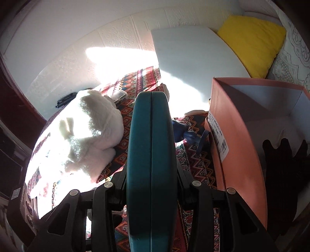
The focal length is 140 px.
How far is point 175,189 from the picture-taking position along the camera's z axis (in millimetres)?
61

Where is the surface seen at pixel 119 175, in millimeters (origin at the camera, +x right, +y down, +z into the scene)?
(-23, 31, 79)

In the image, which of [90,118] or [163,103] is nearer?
[163,103]

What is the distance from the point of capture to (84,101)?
226 millimetres

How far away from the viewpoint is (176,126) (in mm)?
245

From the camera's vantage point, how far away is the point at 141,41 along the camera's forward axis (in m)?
0.480

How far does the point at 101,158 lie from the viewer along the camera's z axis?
0.819ft

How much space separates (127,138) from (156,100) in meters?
0.225

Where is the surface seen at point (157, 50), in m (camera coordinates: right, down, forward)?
(0.022, -0.304, 0.377)

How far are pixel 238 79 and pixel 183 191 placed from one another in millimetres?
193

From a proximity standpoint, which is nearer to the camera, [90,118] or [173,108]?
[90,118]

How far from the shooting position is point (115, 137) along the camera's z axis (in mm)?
268

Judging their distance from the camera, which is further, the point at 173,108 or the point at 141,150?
the point at 173,108

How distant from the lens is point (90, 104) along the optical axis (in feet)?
0.737

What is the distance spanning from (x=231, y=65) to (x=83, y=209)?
47.8 centimetres

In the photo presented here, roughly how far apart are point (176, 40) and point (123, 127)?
41.0 centimetres

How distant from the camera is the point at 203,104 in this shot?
0.287m
